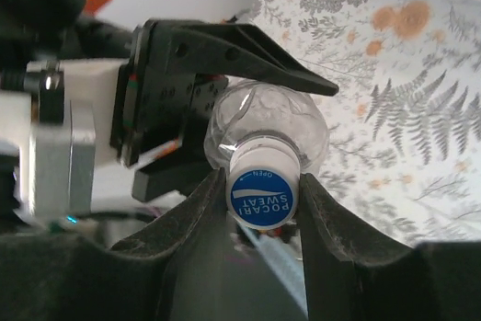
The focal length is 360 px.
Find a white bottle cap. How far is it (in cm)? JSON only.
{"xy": [263, 178], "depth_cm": 13.5}
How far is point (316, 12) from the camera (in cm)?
55.9
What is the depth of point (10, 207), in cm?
42.0
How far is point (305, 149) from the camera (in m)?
0.184
